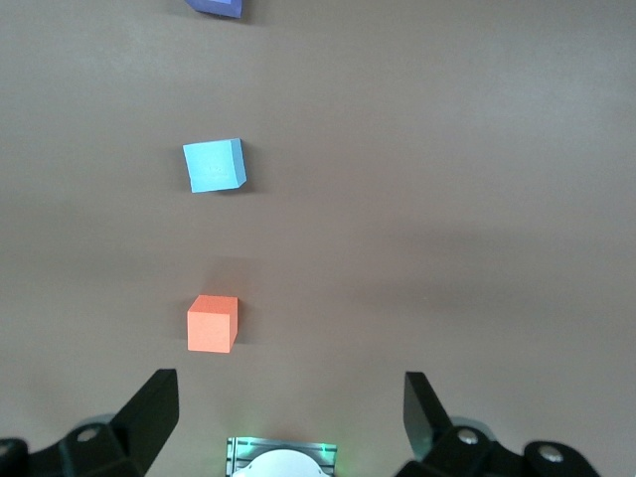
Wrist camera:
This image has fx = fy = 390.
[request] What would you say the width of the orange block at (x=213, y=315) is?
[reply] about 6.9 cm
[request] Find the distance between the orange block at (x=213, y=315) and the camera.
[reply] about 54.2 cm
